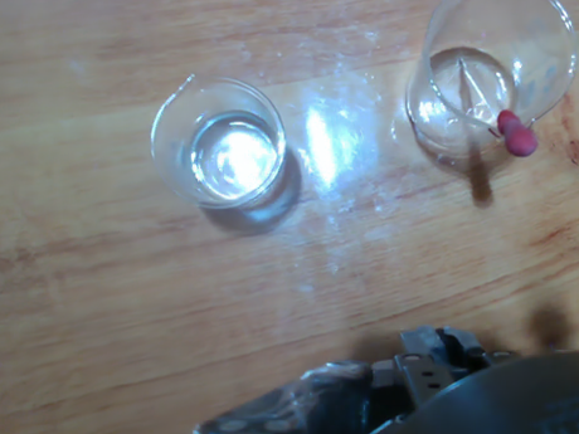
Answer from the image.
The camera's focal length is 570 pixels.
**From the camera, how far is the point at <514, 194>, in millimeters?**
383 millimeters

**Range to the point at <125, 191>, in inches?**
15.9 inches

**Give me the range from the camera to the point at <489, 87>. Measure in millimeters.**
383 millimeters

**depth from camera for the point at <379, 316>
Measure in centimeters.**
38.7 centimeters

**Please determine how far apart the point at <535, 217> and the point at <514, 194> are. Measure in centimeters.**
2.1 centimeters

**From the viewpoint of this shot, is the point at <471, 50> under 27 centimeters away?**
no

